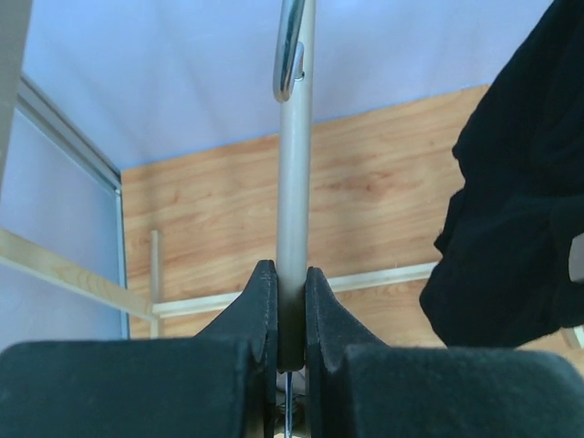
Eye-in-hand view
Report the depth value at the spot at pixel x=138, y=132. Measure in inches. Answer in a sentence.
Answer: Relative to the camera, the spot at pixel x=138, y=132 sits at a depth of 26 inches.
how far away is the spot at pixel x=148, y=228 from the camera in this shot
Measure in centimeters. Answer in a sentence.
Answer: Looking through the camera, the spot at pixel x=148, y=228 is about 67 centimeters away.
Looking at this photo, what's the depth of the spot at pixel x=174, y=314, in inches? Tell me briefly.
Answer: The depth of the spot at pixel x=174, y=314 is 23 inches.
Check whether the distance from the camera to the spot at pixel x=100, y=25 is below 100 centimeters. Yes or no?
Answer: yes
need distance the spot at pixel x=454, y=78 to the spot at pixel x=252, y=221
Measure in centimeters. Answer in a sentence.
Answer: A straight line from the spot at pixel x=454, y=78 to the spot at pixel x=252, y=221 would be 44 centimeters long.
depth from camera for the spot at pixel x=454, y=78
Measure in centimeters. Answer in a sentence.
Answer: In this image, the depth of the spot at pixel x=454, y=78 is roughly 70 centimeters.
